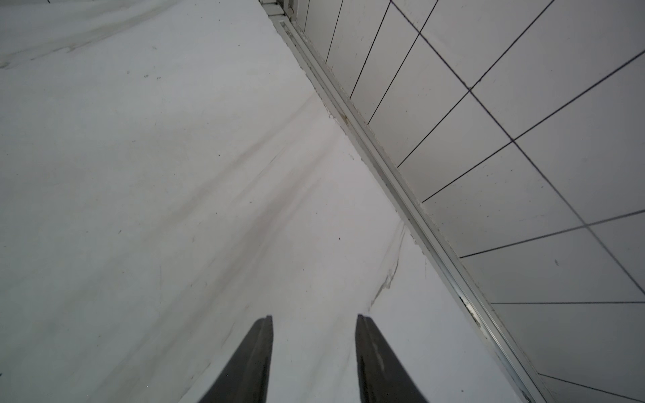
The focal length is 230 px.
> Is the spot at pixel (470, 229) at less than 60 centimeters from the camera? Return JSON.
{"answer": true}
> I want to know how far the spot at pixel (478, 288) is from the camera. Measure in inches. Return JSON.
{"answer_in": 10.2}
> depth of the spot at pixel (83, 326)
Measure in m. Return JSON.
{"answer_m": 0.163}
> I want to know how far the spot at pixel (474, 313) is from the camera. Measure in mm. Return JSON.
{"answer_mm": 245}
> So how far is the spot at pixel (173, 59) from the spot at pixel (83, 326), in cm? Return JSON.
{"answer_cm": 28.0}
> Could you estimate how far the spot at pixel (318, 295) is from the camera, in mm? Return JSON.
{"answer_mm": 208}
